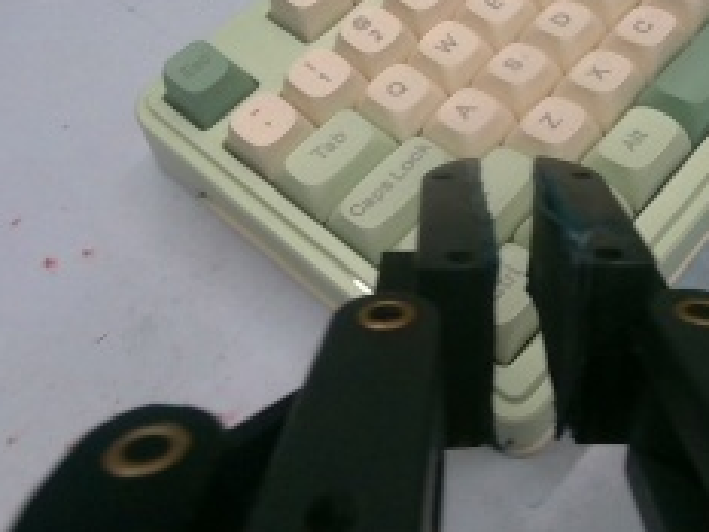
Point <649, 144> — depth? 13.9 cm
Give me the range from the camera to point <263, 369>. 17.4 cm
In terms of depth, which comes first from the camera: point <199, 351> or point <658, 83>? Point <658, 83>
How much depth separates point <518, 92> from point <80, 226>? 6.2 cm
Camera-to-point <403, 34> range? 17.4 cm
